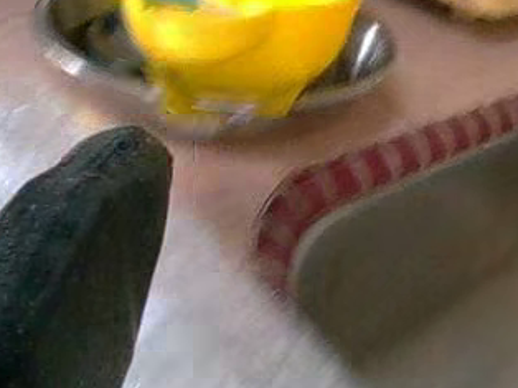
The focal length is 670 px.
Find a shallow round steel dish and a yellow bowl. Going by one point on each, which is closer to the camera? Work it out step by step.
Shallow round steel dish: pixel (99, 33), depth ≈ 30.1 cm
Yellow bowl: pixel (264, 37), depth ≈ 25.5 cm
Compare the depths: 25.5 < 30.1
Closer to the camera: yellow bowl
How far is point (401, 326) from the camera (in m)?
0.35
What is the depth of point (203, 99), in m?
0.25
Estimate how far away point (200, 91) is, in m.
0.26
